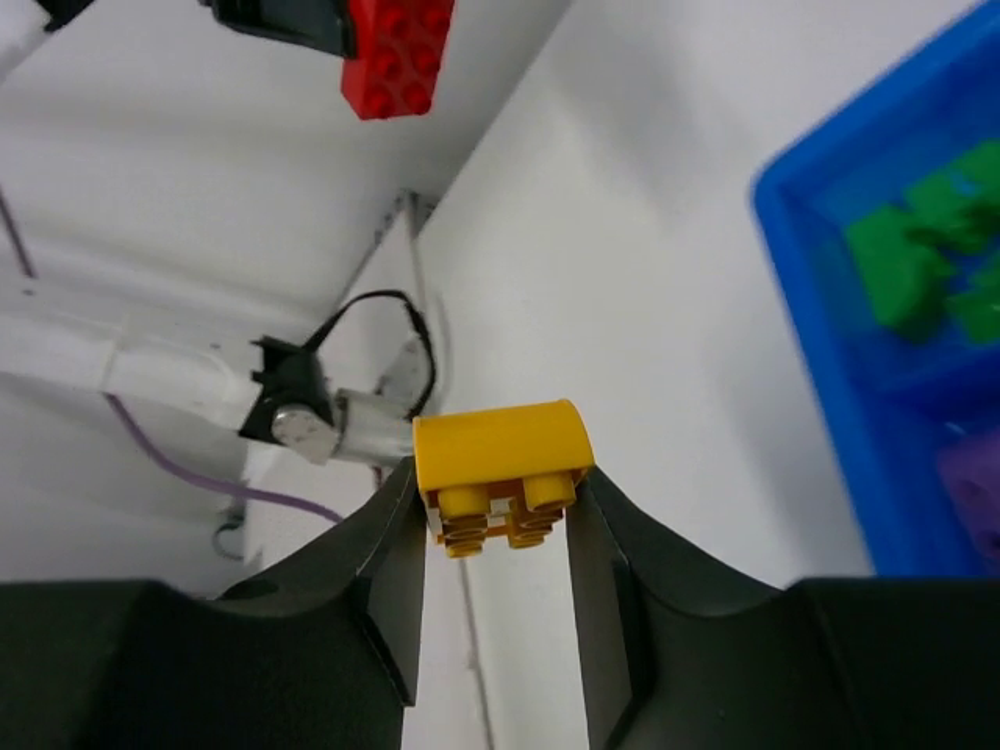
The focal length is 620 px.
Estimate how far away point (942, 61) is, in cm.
18.7
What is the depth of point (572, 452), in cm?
11.5
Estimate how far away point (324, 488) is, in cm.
76.5
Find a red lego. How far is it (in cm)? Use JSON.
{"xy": [391, 78], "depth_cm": 23.0}
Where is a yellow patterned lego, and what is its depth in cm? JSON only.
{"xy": [502, 469], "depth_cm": 11.3}
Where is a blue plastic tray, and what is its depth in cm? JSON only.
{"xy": [897, 399], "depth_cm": 20.3}
